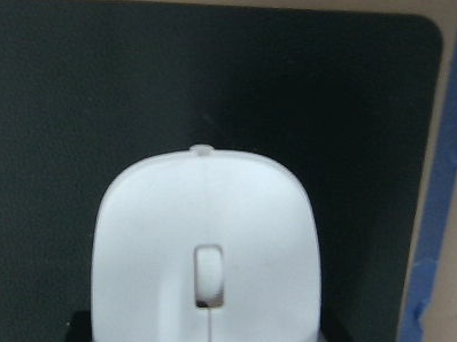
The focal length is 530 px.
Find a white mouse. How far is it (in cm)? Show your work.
Position in the image: (207, 281)
Edge pixels: (92, 279), (319, 292)
Size in the image = sqrt((319 - 92)**2 + (292 - 279)**2) = 227 px
True size ~ 5.9 cm
Depth = focal length * true size / size in the image = 530 * 5.9 / 227 = 13.8 cm
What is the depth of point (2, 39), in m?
0.18
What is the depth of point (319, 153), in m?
0.19
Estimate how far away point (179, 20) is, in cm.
18.0
